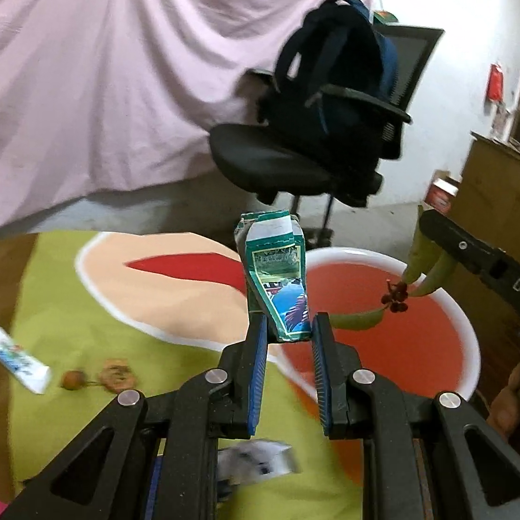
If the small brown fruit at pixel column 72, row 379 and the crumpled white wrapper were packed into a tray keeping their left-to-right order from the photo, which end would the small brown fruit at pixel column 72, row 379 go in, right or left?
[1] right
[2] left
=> 2
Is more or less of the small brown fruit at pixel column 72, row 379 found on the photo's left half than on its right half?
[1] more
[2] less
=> 1
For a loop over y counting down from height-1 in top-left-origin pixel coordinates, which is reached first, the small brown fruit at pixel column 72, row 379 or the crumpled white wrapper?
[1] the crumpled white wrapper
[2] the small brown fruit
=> 1
